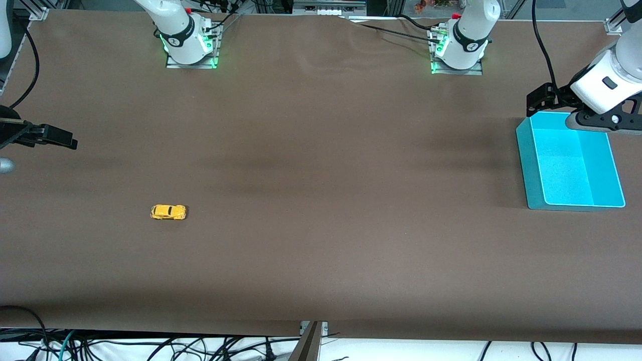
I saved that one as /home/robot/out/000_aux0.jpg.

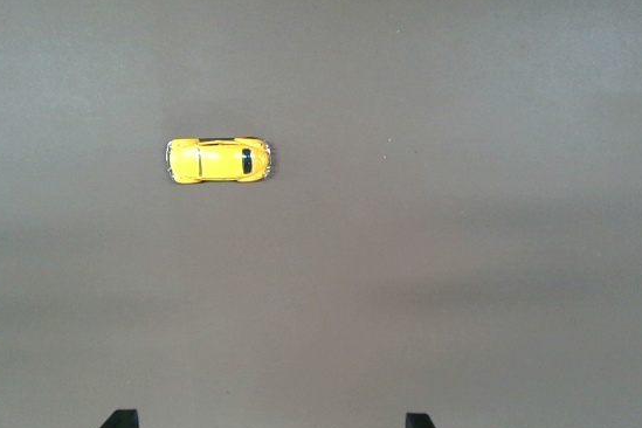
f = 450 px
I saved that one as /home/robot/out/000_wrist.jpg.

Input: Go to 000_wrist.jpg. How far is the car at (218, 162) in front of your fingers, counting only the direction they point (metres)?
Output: 0.321 m
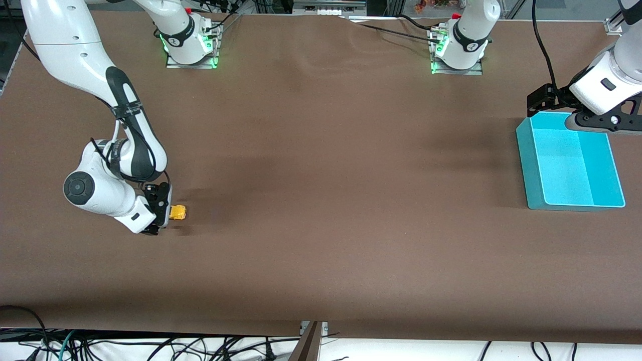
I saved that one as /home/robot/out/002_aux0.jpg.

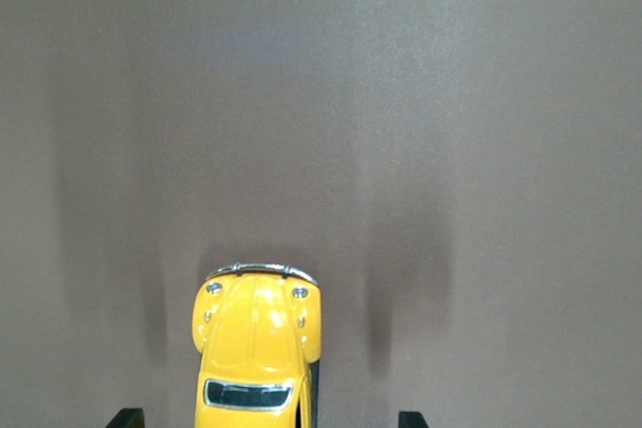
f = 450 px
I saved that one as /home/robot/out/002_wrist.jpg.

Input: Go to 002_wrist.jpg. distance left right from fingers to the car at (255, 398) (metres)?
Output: left: 0.006 m
